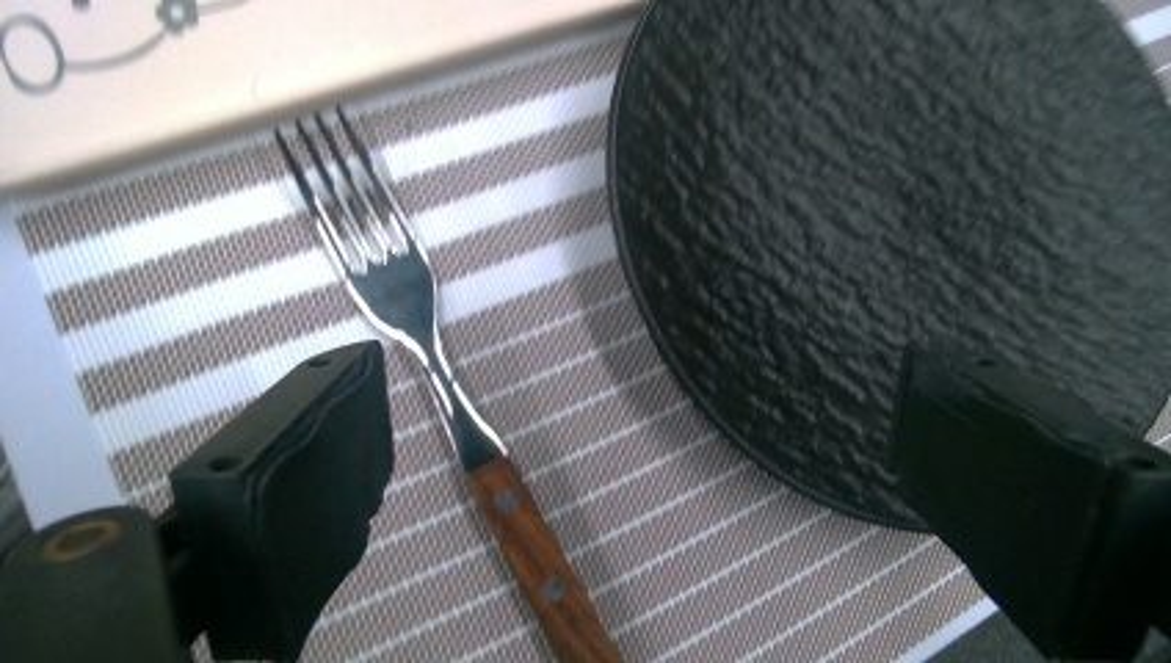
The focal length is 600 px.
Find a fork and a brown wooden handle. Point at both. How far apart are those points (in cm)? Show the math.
Fork: at (376, 252), depth ≈ 17.4 cm
Brown wooden handle: at (575, 633), depth ≈ 16.5 cm
Gap in the image plane ≈ 12.1 cm
Depth gap = 17.4 - 16.5 = 0.9 cm
Distance = √(gap in the image plane² + depth gap²) = √(12.1² + 0.9²) = 12.1 cm
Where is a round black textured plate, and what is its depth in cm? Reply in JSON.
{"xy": [893, 158], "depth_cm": 20.4}
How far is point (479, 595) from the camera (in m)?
0.168
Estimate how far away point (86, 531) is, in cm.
5.9
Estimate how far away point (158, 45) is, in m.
0.168
